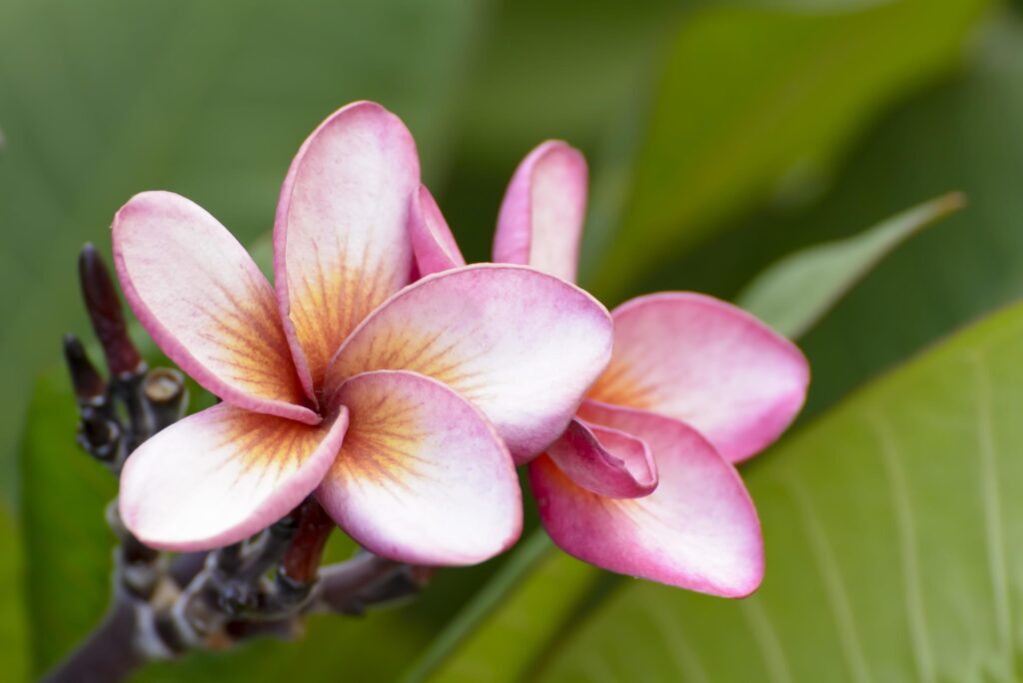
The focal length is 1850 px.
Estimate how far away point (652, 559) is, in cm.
26.5
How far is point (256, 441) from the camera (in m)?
0.254
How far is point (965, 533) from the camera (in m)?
0.353
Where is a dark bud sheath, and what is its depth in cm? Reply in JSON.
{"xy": [107, 313], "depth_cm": 28.5}
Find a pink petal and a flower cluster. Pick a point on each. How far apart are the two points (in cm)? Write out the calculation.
Pink petal: at (343, 229), depth ≈ 27.2 cm
Flower cluster: at (445, 379), depth ≈ 26.0 cm
Gap in the image plane ≈ 2.7 cm
Depth gap = 27.2 - 26.0 = 1.2 cm
Distance = √(gap in the image plane² + depth gap²) = √(2.7² + 1.2²) = 3.0 cm
